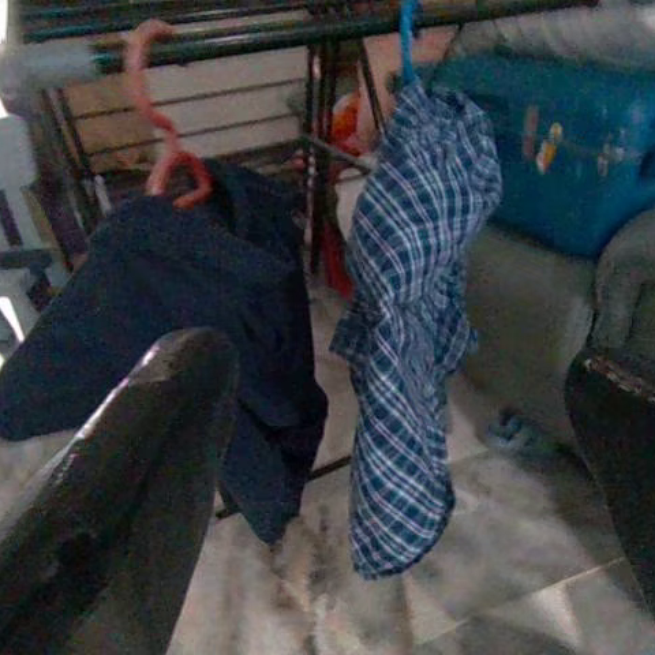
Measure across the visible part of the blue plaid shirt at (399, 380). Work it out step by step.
Actual span ≈ 41.9 cm
Edge pixels: (369, 579), (443, 89)
Apparent span = √((443 − 369)² + (579 − 89)²) = 496 px
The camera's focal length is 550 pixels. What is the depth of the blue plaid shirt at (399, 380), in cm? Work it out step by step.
Depth = focal length × actual span ÷ apparent span = 550 × 41.9 ÷ 496 = 46.5 cm
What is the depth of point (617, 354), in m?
0.092
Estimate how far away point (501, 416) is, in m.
1.052
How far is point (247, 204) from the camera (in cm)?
41.9
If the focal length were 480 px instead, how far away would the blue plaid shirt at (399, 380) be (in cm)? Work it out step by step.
Depth = focal length × actual span ÷ apparent span = 480 × 41.9 ÷ 496 = 40.5 cm
